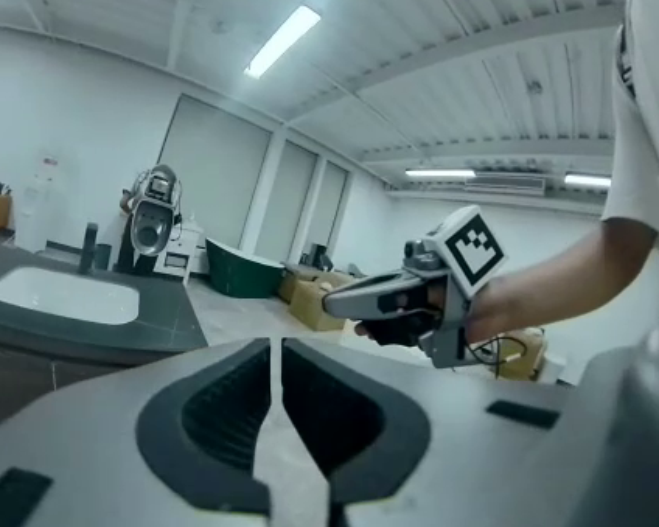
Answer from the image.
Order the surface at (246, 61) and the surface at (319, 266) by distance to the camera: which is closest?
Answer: the surface at (246, 61)
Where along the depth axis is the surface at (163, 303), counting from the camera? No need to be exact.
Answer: approximately 0.7 m
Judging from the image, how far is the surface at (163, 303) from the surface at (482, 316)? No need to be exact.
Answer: approximately 0.8 m
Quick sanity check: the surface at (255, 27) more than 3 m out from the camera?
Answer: no
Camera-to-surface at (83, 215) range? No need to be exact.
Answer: approximately 1.9 m
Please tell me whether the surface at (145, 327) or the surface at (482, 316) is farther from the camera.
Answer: the surface at (145, 327)
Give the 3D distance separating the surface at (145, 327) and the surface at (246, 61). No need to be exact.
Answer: approximately 3.0 m
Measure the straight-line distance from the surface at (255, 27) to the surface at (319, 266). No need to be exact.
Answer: approximately 3.8 m
